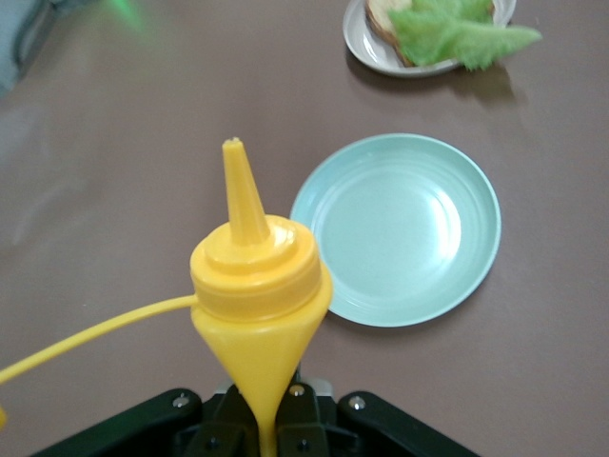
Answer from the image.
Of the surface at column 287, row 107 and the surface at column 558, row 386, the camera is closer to the surface at column 558, row 386.
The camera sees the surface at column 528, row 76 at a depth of 39.4 centimetres.
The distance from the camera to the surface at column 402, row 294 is 33.7 centimetres.
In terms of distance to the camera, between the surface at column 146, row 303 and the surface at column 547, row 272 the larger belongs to the surface at column 146, row 303.
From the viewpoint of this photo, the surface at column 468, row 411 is 29.2 centimetres away.
